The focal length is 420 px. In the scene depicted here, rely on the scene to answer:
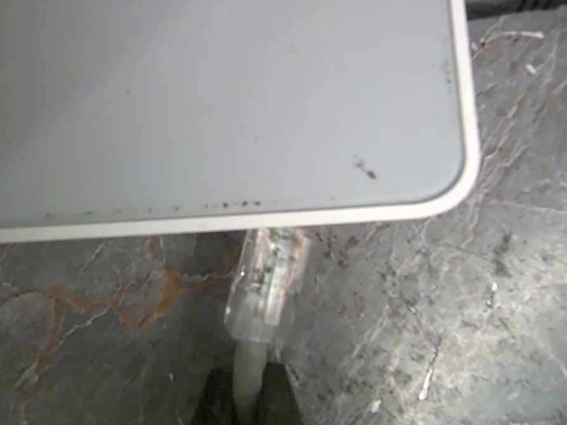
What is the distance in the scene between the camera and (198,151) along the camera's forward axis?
0.258ft

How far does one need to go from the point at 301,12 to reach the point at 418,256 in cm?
5.8

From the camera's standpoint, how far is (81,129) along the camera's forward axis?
3.02 inches

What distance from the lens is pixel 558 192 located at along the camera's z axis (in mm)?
104

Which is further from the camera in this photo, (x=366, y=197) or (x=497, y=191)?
(x=497, y=191)

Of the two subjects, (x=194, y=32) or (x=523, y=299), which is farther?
(x=523, y=299)

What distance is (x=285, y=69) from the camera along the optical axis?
0.260ft

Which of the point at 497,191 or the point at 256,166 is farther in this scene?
the point at 497,191

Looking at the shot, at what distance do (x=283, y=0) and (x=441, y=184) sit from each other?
0.044m

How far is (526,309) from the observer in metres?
0.106

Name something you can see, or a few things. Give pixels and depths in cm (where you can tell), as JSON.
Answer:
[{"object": "white switch", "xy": [187, 59], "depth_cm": 7.8}, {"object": "clear plug", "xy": [266, 281]}]

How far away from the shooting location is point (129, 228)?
78 mm

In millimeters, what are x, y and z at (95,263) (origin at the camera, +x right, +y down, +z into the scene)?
(-45, 11, 99)

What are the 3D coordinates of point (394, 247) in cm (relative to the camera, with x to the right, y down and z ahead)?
(2.5, 0.7, 10.3)

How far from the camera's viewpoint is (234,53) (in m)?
0.078

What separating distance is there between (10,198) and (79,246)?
2.5 centimetres

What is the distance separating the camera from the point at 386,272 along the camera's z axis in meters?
0.103

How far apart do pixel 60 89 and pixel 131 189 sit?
23 millimetres
